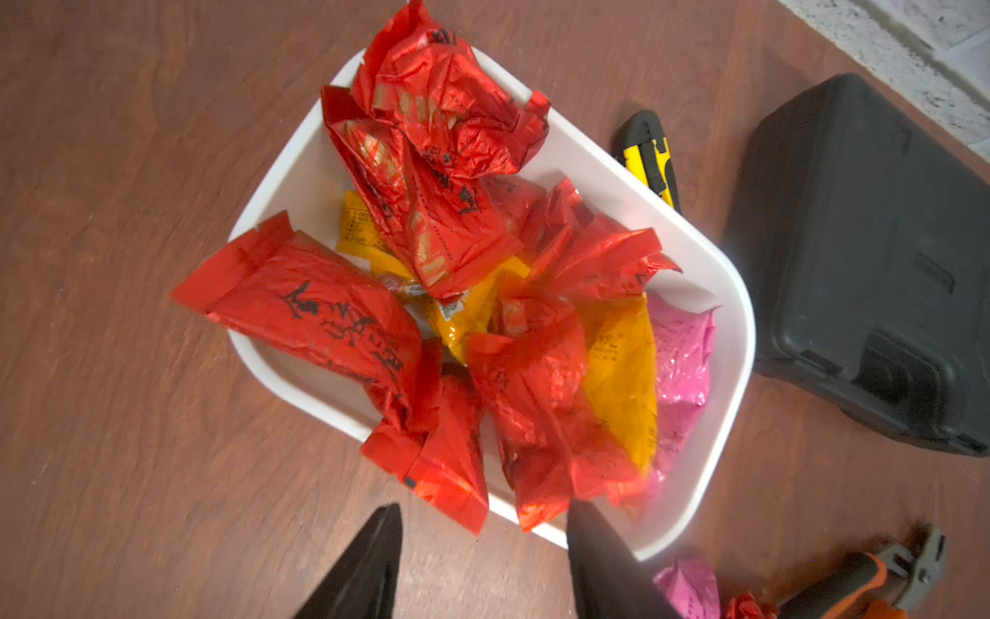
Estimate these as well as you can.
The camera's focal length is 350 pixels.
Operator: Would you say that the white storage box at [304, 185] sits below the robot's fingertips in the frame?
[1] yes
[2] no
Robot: [2] no
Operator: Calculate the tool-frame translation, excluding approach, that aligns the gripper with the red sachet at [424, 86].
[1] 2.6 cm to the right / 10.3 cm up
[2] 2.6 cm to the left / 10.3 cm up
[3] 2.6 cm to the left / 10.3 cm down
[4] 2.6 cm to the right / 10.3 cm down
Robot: [2] 2.6 cm to the left / 10.3 cm up
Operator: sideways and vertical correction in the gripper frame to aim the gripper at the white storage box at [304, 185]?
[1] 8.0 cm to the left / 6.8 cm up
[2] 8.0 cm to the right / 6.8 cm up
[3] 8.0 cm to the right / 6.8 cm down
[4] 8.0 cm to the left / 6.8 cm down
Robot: [1] 8.0 cm to the left / 6.8 cm up
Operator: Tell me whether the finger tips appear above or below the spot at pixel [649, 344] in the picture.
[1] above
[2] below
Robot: [2] below
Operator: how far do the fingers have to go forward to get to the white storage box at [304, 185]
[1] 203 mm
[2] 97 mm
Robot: [2] 97 mm
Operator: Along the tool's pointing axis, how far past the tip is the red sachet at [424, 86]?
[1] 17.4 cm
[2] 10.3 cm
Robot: [2] 10.3 cm
